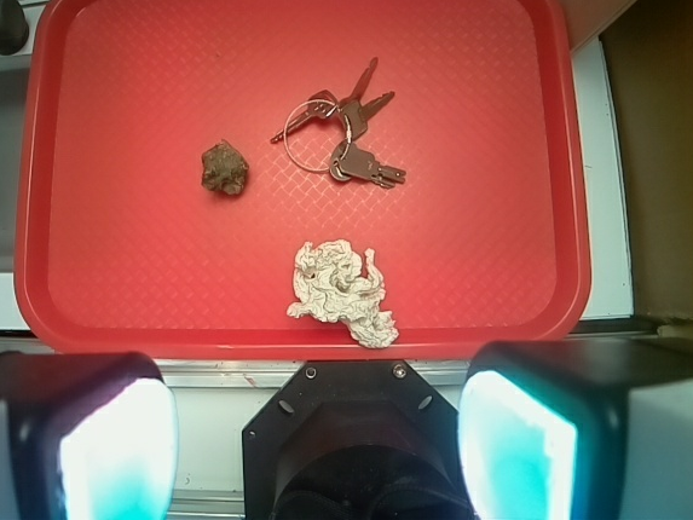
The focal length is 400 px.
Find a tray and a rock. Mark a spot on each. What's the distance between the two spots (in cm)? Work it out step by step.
Tray: at (56, 301), depth ≈ 29.1 cm
Rock: at (225, 168), depth ≈ 27.1 cm
Difference in the image plane ≈ 16.3 cm
Depth difference = 29.1 - 27.1 = 2.0 cm
Total distance = sqrt(difference in the image plane^2 + depth difference^2) = sqrt(16.3^2 + 2.0^2) = 16.4 cm
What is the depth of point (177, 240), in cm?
29.3
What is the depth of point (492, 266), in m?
0.286
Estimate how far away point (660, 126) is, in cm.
25.5
